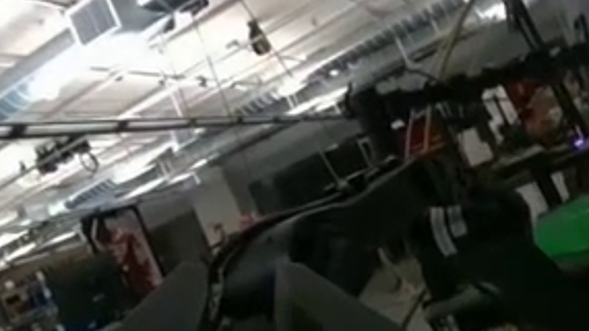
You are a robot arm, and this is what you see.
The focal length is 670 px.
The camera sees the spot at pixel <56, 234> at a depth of 4907 mm.
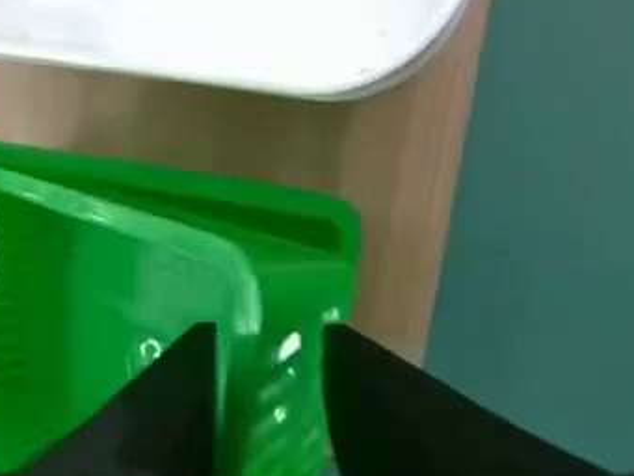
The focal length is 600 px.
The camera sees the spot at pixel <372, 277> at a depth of 232 mm.
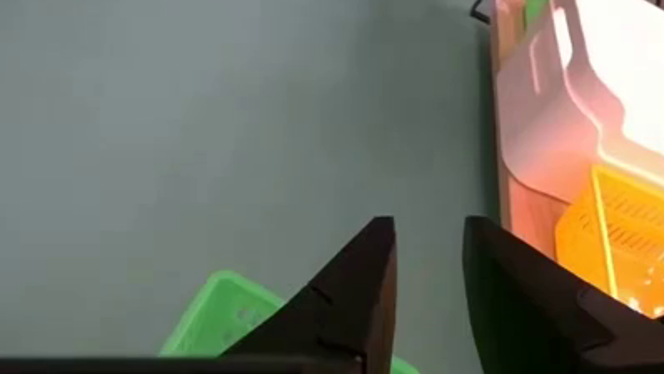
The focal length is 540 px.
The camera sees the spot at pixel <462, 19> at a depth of 529 mm.
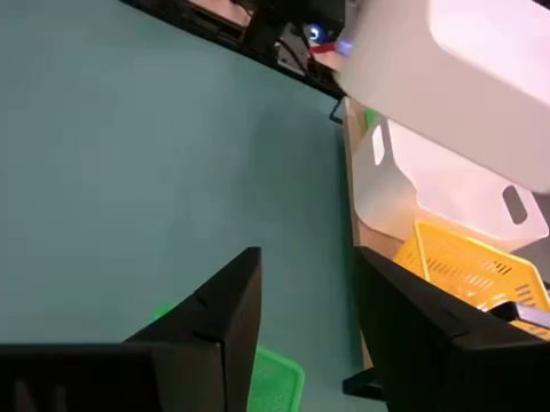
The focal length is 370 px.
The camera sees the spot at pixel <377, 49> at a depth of 231 mm.
